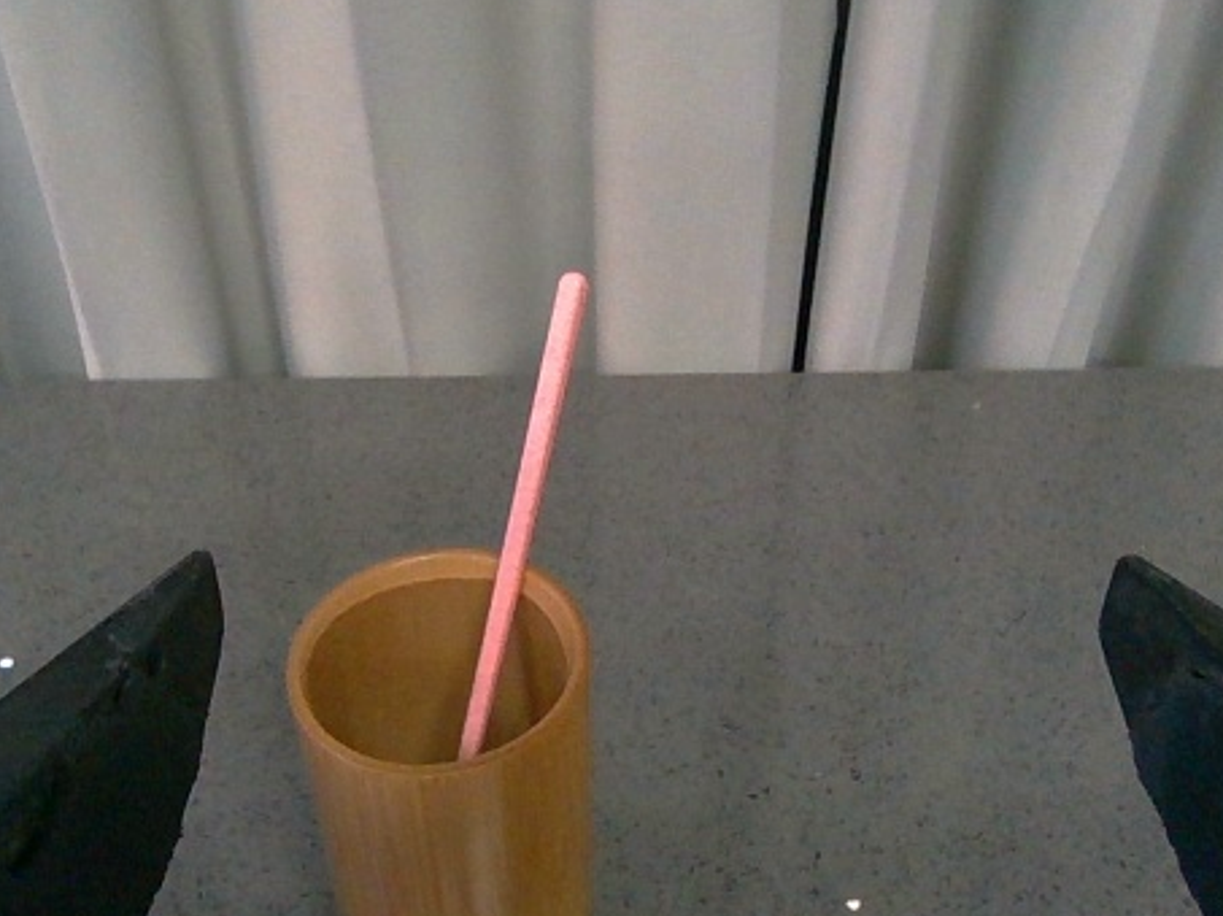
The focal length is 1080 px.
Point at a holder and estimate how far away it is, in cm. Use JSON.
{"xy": [444, 844], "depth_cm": 27.4}
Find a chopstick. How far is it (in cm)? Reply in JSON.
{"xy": [522, 490], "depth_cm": 31.0}
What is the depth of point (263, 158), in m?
0.619
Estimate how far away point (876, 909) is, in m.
0.362
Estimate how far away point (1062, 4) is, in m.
0.568
